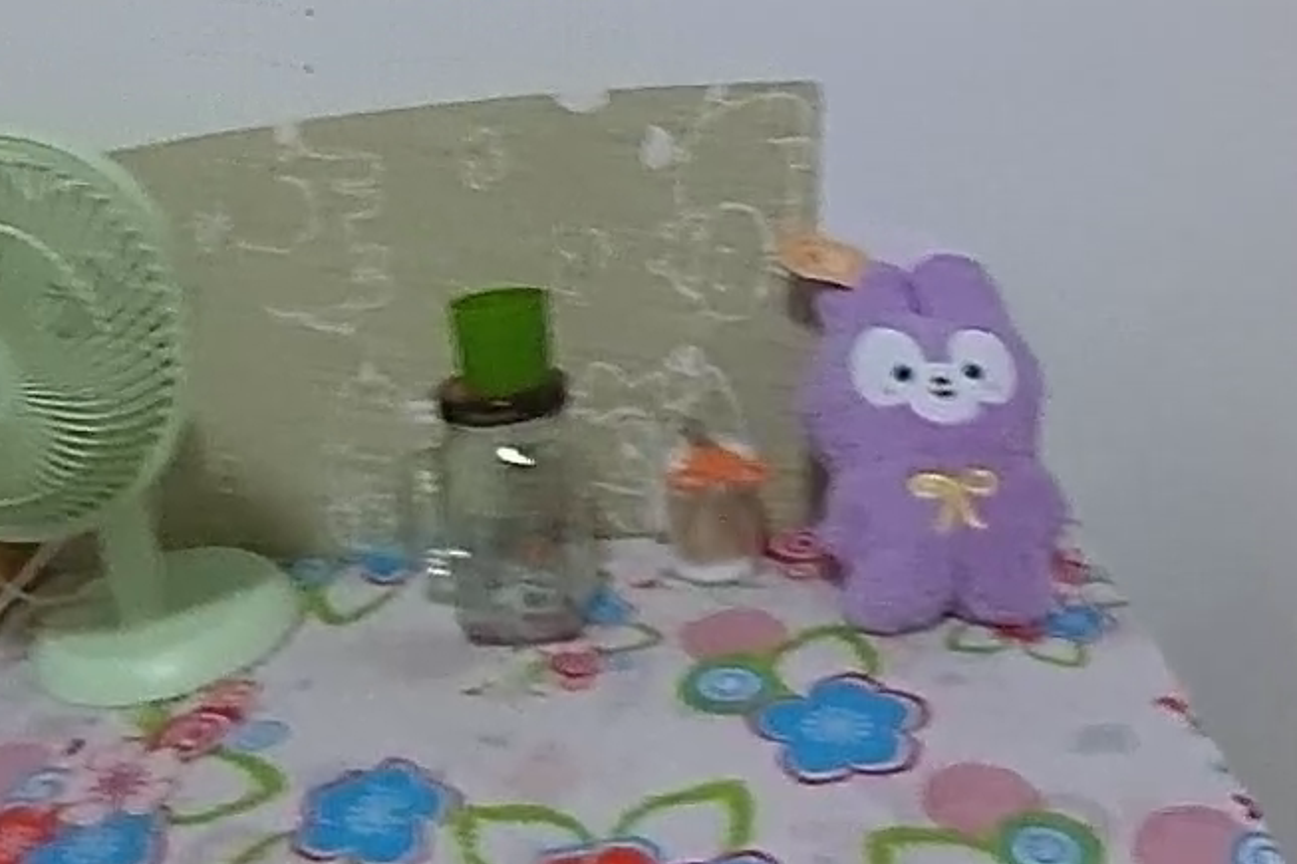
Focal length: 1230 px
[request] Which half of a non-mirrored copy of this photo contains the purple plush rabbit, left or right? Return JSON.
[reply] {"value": "right"}
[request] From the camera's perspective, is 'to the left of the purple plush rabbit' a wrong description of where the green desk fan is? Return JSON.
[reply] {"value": "no"}
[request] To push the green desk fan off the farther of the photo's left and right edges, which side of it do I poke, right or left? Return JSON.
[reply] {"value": "left"}
